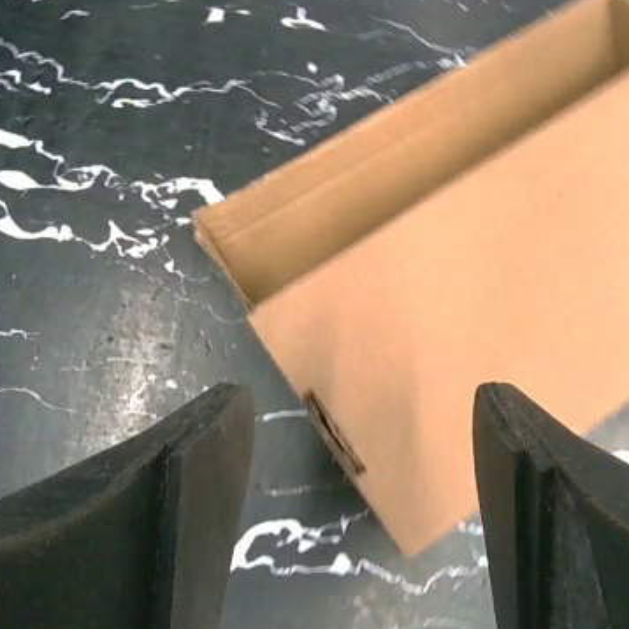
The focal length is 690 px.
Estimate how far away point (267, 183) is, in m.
0.238
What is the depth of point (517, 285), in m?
0.225
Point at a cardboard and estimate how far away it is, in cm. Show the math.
Position in the image: (549, 225)
Opposite edges: (411, 96), (617, 408)
Span in pixels = sqrt((617 - 411)^2 + (408 - 96)^2) = 374 px
Real span: about 12.8 cm
Depth = focal length * real span / span in pixels = 690 * 12.8 / 374 = 23.6 cm
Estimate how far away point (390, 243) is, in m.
0.221
